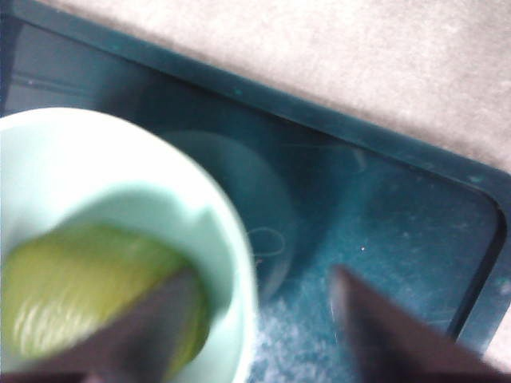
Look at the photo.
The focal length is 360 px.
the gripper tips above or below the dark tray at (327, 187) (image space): Below.
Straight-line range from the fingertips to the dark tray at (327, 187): 46 mm.
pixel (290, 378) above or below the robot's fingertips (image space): Below.
